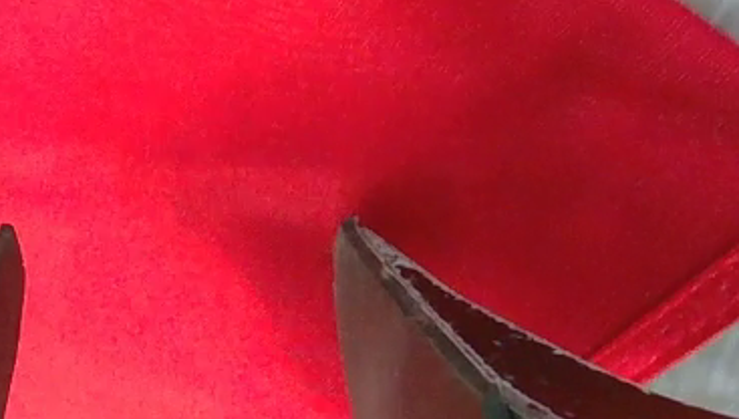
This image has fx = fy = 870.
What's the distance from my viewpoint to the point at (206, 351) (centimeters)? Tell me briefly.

17.1cm, roughly.

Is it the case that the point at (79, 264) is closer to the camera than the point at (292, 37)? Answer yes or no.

No.

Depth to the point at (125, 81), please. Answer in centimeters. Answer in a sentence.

That's 15.4cm.

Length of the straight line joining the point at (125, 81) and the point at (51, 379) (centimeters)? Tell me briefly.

Close to 7.3cm.

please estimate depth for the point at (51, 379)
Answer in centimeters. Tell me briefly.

Approximately 18.4cm.

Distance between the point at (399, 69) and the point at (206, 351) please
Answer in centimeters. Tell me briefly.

Best guess: 6.8cm.

